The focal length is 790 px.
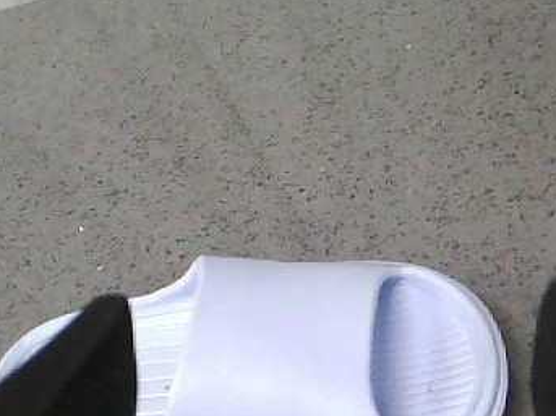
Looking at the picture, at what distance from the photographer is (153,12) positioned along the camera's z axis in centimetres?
61.1

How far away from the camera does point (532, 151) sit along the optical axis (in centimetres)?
39.0

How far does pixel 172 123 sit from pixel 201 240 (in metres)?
0.107

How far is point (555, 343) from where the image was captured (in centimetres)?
10.5

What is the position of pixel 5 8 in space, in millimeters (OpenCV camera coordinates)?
(-239, -176, 709)

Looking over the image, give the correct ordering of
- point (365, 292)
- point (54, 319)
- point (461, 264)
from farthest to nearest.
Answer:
point (54, 319)
point (461, 264)
point (365, 292)

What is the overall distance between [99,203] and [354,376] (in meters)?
0.241

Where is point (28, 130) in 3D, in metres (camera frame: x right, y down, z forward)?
(-0.176, -0.056, 0.575)

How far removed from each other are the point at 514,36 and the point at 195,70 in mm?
218

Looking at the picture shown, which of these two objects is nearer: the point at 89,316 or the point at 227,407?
the point at 89,316

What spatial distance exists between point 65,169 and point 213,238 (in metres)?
0.143

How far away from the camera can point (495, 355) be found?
0.305 metres

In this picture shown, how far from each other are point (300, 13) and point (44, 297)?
0.245 metres

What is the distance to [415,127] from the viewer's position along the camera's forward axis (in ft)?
1.415

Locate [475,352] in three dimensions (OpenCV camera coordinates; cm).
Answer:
(7.8, 5.6, 31.4)

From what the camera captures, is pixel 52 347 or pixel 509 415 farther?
pixel 509 415

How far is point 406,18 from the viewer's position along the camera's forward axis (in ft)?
1.614

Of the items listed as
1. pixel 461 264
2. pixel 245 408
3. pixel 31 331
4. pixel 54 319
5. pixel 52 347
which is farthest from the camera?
pixel 31 331

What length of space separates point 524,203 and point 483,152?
4.0 centimetres

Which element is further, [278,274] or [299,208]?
[299,208]

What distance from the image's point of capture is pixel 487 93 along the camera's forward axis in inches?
16.78

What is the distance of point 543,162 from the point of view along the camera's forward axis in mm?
383

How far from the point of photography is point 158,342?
0.344 metres
